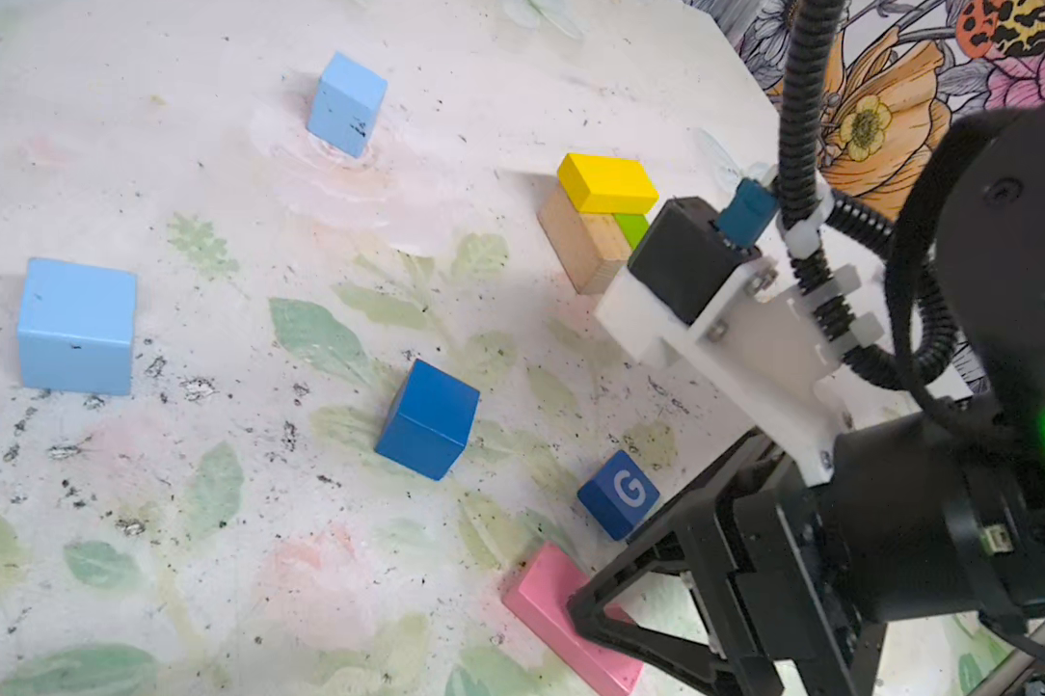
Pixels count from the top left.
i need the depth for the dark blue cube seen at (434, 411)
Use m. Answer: 0.260
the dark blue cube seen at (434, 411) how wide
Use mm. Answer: 31
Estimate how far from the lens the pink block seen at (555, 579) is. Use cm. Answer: 26.7
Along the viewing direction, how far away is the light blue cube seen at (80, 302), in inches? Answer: 8.3
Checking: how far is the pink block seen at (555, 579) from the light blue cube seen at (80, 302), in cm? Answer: 19.0
